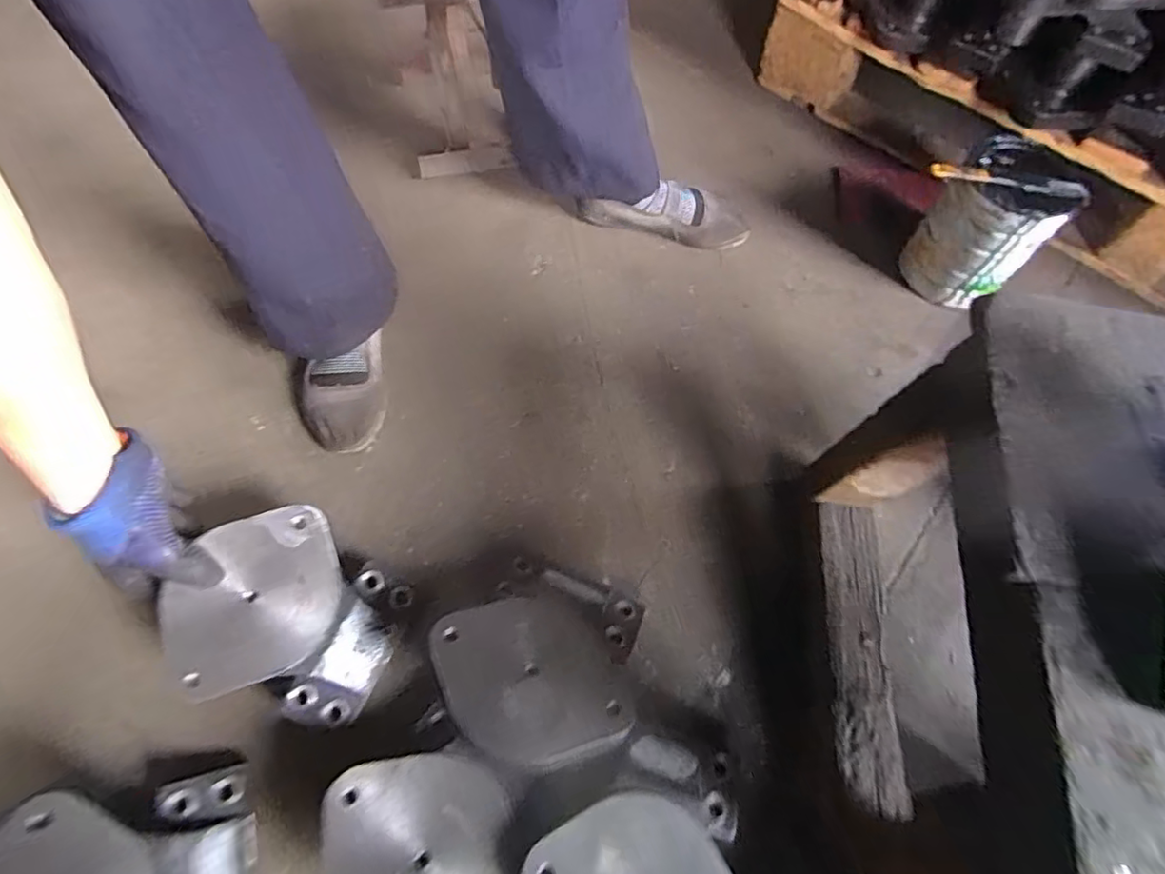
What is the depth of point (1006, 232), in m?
0.650
